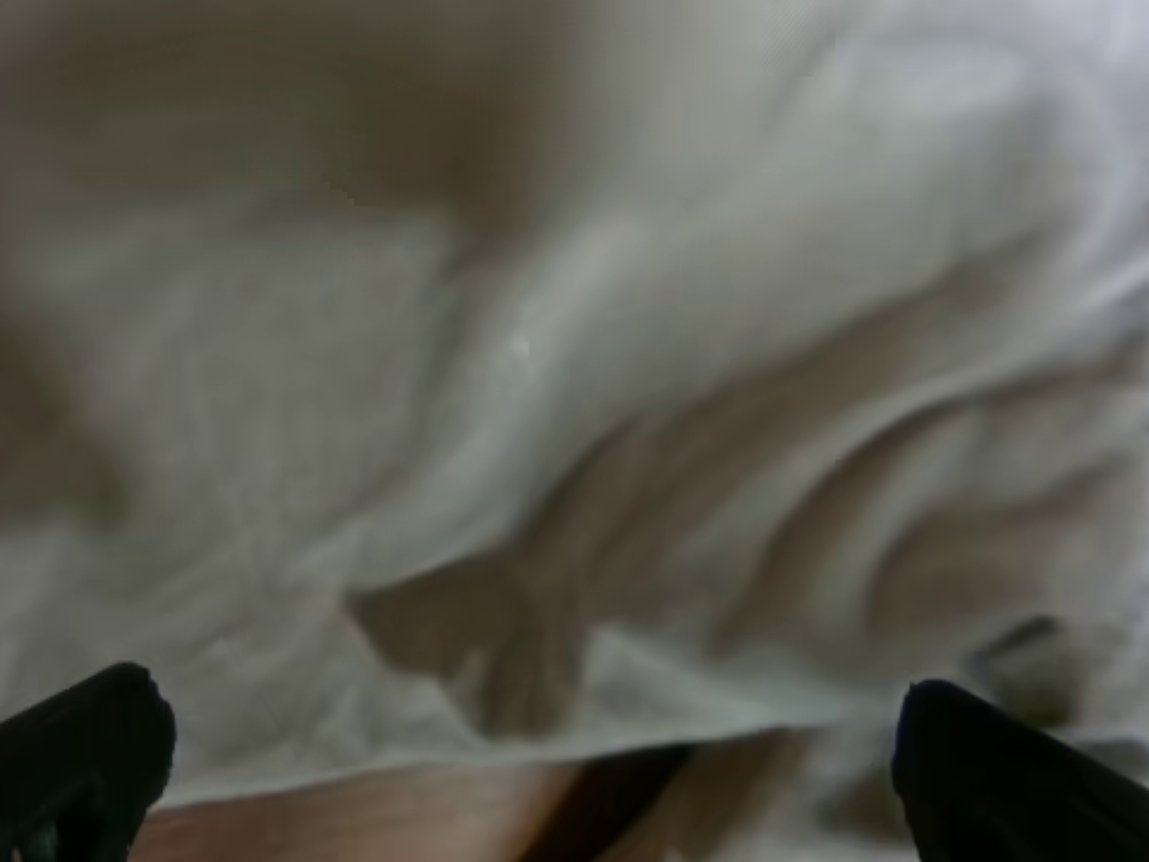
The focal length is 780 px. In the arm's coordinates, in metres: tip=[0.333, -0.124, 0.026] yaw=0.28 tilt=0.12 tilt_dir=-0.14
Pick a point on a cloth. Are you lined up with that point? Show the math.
Cloth: pixel (542, 379)
Where the gripper would land: (502, 530)
Offset right in the image ≈ 0.005 m
Offset up in the image ≈ 0.028 m
Image right, in the arm's axes = (cos(yaw), sin(yaw)) = (cos(0.28), sin(0.28)) = (0.961, 0.276)
Image up, in the arm's axes = (-sin(yaw), cos(yaw)) = (-0.276, 0.961)
Move = offset right × image right + offset up × image up = 0.005 × (0.961, 0.276) + 0.028 × (-0.276, 0.961) = (-0.003, 0.028) m
Goal = tip + move = (0.333, -0.124) + (-0.003, 0.028) = (0.330, -0.096) m
Length of the move = √((-0.003)² + 0.028²) = 0.028 m
Lined up (within 0.02 m)? 0.028 ≥ 0.02, so no
